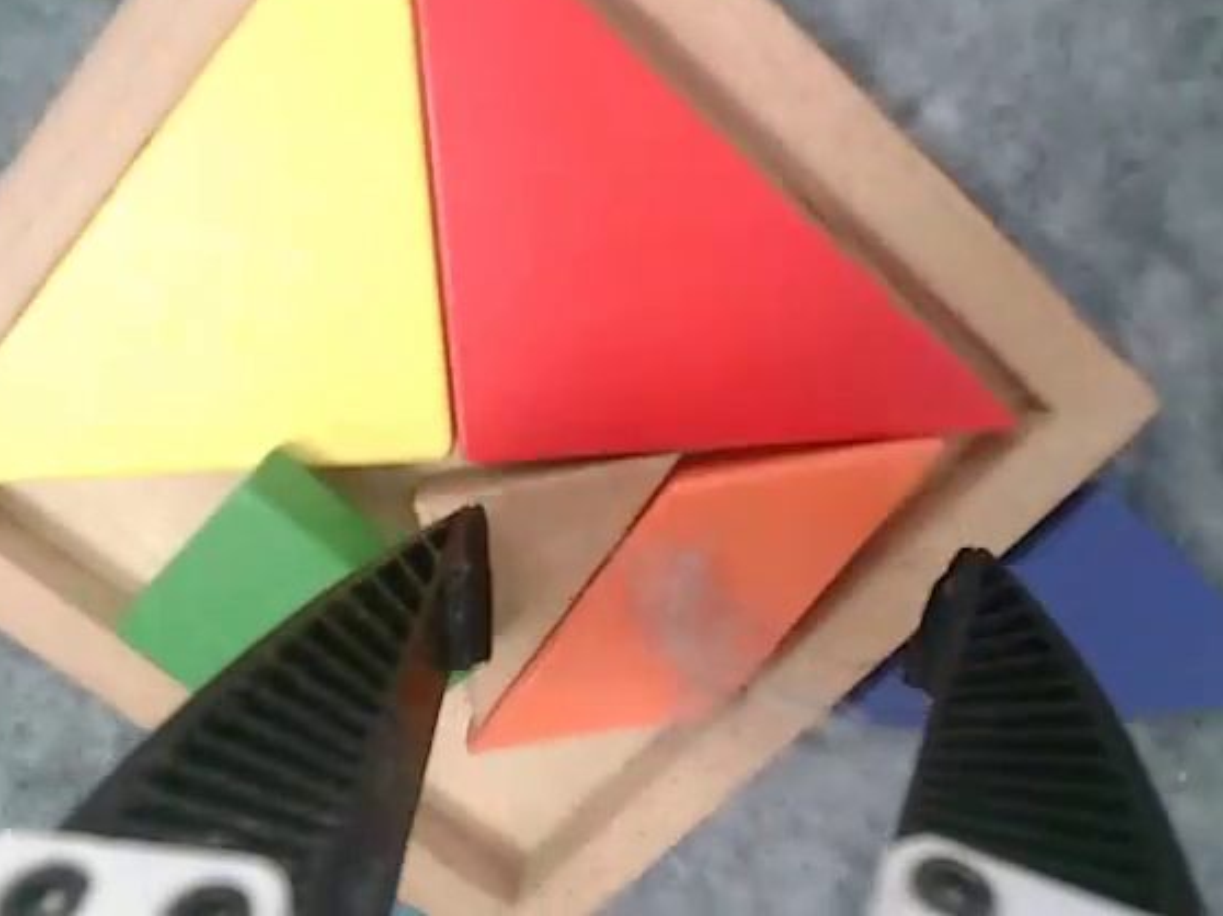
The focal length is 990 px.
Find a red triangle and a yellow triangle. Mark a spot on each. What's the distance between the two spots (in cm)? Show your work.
Red triangle: at (647, 301), depth: about 11.6 cm
Yellow triangle: at (242, 307), depth: about 11.7 cm
Offset in the image plane: about 4.8 cm
Depth offset = 11.7 - 11.6 = 0.1 cm
Total distance = sqrt(offset in the image plane^2 + depth offset^2) = sqrt(4.8^2 + 0.1^2) = 4.8 cm
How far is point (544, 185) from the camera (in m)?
0.112
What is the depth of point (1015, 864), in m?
0.077
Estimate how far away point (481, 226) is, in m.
0.113
